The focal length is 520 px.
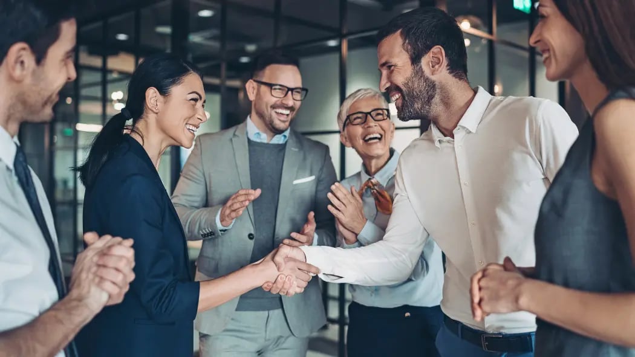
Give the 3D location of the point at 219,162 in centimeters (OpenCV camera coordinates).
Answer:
(-45, -7, 242)

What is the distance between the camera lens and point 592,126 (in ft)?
2.93

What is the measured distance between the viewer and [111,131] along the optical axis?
1.59m

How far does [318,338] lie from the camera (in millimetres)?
4762

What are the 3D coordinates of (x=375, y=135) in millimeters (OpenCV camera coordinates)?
(267, -202, 2422)

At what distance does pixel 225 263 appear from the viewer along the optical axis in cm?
233

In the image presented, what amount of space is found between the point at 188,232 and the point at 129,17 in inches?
168

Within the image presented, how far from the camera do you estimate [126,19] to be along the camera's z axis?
5.80 metres

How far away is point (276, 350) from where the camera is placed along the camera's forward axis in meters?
2.29

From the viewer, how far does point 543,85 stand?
4324mm

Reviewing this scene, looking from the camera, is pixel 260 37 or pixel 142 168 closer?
pixel 142 168

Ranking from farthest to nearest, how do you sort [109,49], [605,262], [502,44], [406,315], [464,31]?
[109,49], [502,44], [464,31], [406,315], [605,262]

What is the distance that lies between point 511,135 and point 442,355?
0.79 m

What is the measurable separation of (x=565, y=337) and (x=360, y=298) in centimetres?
136

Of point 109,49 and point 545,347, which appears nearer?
point 545,347

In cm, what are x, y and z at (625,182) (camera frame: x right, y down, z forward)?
(48, 1, 82)

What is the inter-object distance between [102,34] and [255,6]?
8.08 feet

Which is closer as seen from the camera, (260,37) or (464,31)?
(464,31)

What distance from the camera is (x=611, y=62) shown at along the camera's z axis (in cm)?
91

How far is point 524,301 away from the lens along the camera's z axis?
3.09 ft

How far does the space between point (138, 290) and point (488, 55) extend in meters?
2.93

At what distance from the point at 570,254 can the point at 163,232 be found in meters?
1.04

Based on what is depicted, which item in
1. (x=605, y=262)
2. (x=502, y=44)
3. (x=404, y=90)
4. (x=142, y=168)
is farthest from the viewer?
(x=502, y=44)
